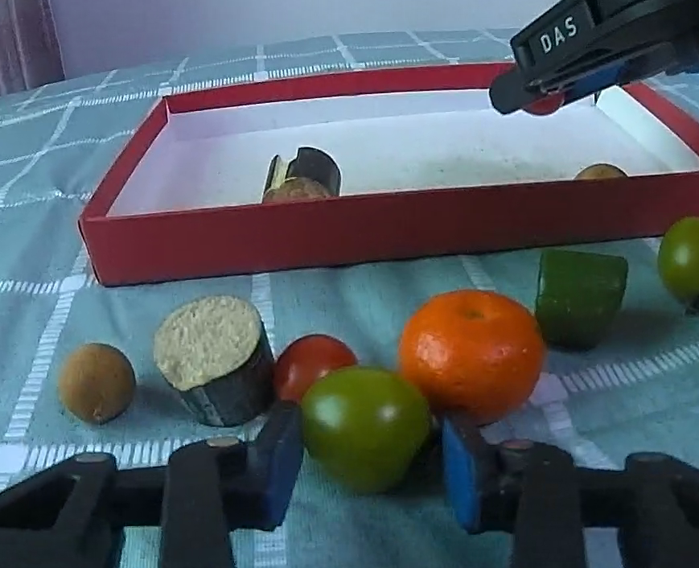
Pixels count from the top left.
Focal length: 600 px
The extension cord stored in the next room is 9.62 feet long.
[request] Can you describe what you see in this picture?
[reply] Small fruits and vegetable pieces sit on a checked cloth in front of a shallow red box with a white inside, with dark gripper fingers around a green tomato and another dark device marked DAS at the upper right.
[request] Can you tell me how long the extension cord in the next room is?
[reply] The extension cord is 9.62 feet long.
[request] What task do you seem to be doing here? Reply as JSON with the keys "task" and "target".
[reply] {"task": "picking up produce, probably to sort it into the box", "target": "green tomato"}
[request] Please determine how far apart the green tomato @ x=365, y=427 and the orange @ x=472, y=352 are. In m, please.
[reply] 0.038
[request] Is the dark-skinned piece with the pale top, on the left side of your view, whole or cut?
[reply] It is cut, with its pale flat inside facing up.
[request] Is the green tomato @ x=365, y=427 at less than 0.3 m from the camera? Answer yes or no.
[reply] Yes.
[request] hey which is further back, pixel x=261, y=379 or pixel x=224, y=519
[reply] pixel x=261, y=379
